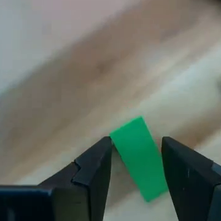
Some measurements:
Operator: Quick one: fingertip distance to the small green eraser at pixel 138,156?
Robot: approx. 0.005 m
